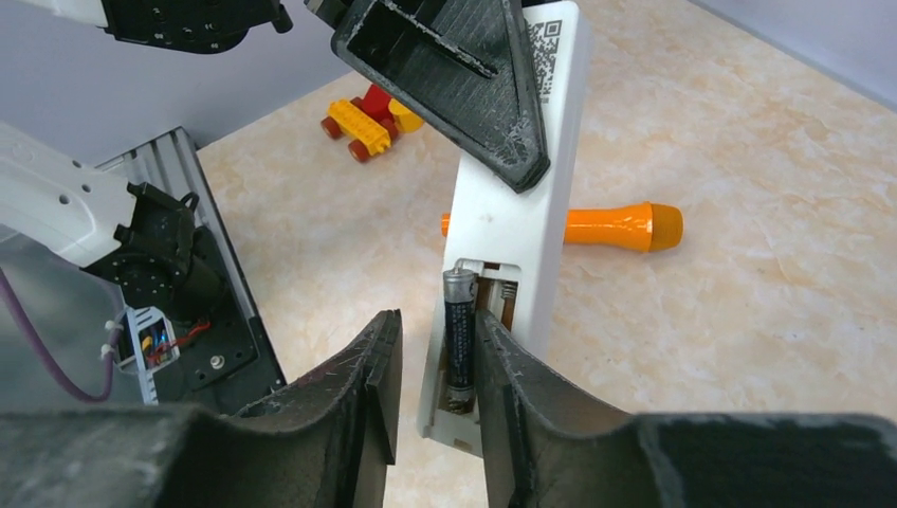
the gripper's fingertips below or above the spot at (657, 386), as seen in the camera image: Above.
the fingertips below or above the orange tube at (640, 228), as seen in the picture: Below.
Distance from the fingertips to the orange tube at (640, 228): 33.4 centimeters.
